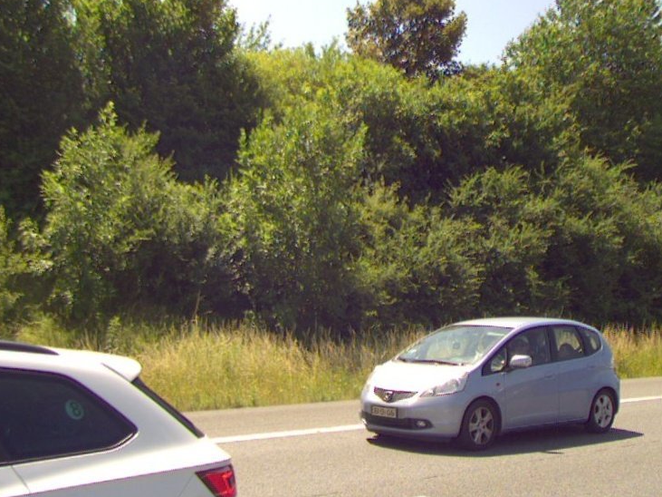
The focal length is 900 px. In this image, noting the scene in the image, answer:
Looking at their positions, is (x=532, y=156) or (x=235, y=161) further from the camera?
(x=532, y=156)

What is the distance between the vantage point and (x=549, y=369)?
1098 centimetres

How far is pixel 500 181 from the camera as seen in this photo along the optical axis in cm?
2716

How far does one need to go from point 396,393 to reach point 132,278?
39.1 ft

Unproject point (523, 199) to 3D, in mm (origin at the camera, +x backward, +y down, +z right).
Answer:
(-26636, -1379, 5680)

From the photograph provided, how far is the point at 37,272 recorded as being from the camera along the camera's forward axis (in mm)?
17960

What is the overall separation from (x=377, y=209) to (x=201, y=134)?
551 centimetres

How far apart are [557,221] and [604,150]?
1042 centimetres

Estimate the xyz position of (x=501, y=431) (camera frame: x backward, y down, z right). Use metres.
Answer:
(-10.53, 2.09, 2.02)

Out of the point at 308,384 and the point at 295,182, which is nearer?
the point at 308,384

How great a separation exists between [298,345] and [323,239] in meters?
2.70

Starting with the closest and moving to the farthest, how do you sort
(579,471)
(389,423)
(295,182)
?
(579,471), (389,423), (295,182)

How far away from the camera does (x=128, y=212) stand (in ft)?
67.5

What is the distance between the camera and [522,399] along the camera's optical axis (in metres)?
10.6

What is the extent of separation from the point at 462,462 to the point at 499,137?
21543 millimetres

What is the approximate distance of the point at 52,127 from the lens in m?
23.8

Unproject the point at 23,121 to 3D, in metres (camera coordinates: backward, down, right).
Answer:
(-23.43, -3.10, -7.92)

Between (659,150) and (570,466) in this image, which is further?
(659,150)

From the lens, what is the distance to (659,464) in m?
9.08

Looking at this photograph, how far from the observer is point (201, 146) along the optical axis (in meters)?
25.8

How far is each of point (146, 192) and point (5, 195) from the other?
4019 mm

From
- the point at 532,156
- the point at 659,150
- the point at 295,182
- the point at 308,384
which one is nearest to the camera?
the point at 308,384

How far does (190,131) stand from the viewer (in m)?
25.7
